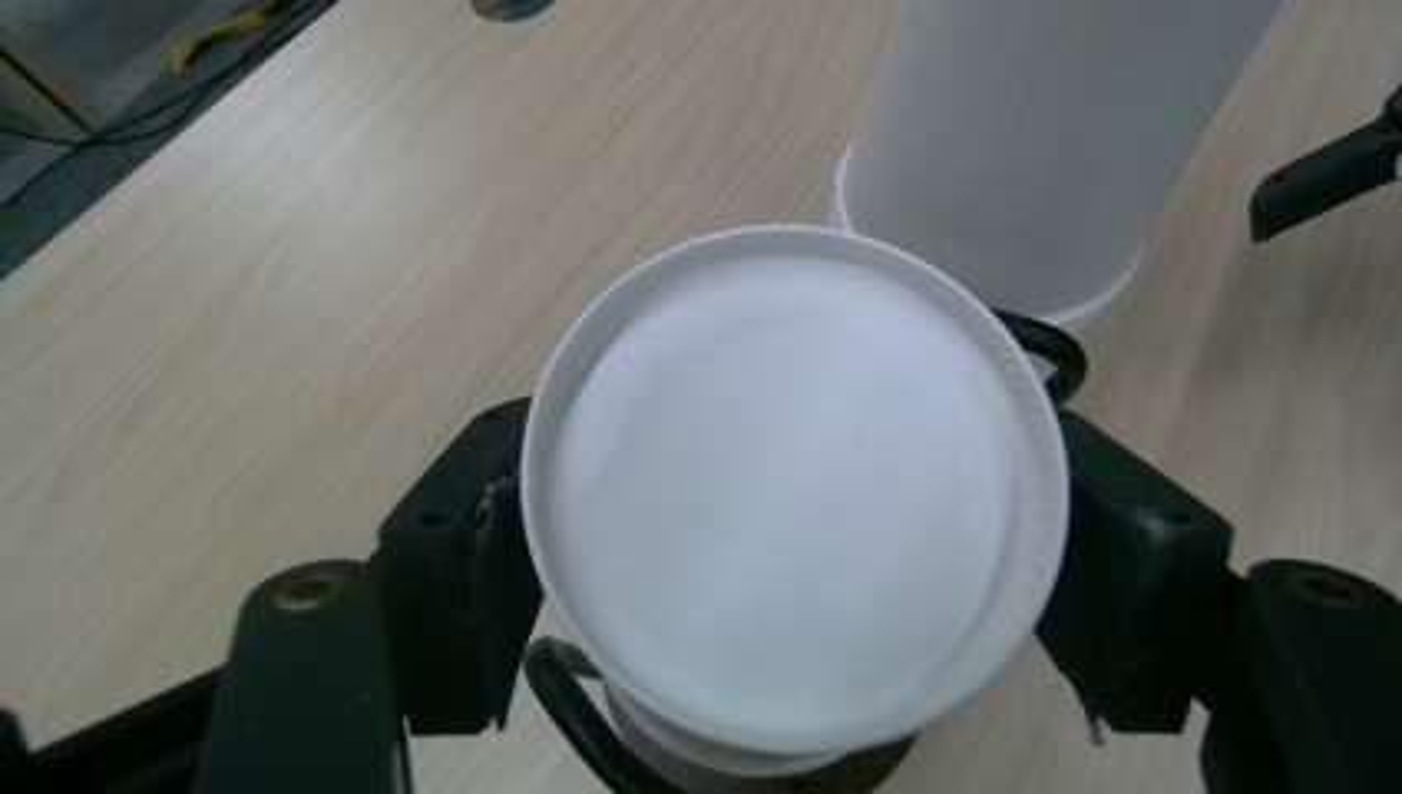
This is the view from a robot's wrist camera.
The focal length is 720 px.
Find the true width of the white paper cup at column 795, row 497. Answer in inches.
Just about 2.2 inches.
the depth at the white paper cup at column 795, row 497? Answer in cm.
That's 7.5 centimeters.
